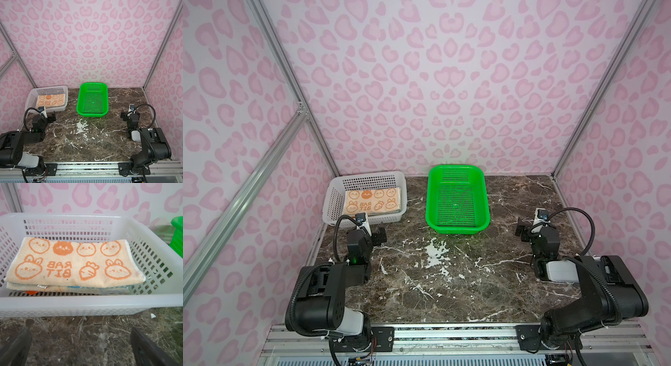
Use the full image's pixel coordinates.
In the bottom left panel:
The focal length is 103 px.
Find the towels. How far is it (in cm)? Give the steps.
Location: (71, 262)
Edge pixels: (11, 263), (137, 267)
Span in pixels = sqrt((137 - 11)^2 + (267 - 263)^2) = 126 px
True span: about 25.2 cm
Depth = focal length * true span / span in pixels = 103 * 25.2 / 126 = 20.6 cm
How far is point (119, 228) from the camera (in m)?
0.293
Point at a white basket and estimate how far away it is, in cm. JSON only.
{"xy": [71, 305], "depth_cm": 9.7}
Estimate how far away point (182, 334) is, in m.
0.182
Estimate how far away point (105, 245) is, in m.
0.260
